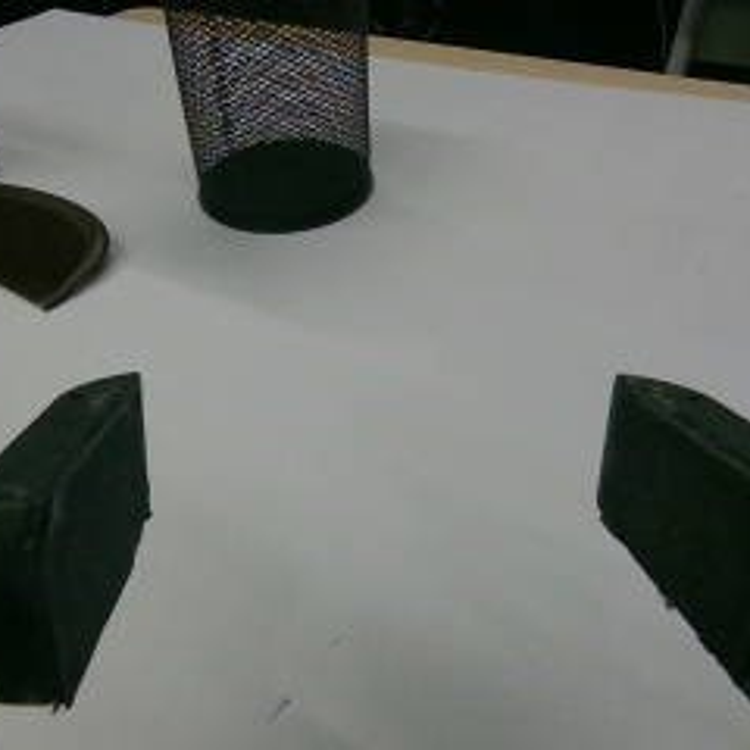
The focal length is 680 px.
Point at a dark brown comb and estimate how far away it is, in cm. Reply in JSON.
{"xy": [10, 232], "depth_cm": 30.4}
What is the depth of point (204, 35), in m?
0.247
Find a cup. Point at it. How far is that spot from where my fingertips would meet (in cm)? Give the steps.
Where the fingertips would meet: pixel (368, 413), depth ≈ 11.2 cm
Cup: pixel (267, 54), depth ≈ 24.7 cm
Forward = object depth - fingertip depth = 24.7 - 11.2 = 13.5 cm
Right of the fingertips ≈ -2.6 cm
Down from the fingertips ≈ -12.3 cm
Distance = sqrt(forward^2 + right^2 + down^2) = sqrt(13.5^2 + (-2.6)^2 + (-12.3)^2) = 18.4 cm
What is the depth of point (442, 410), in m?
0.214
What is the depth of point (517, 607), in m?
0.165
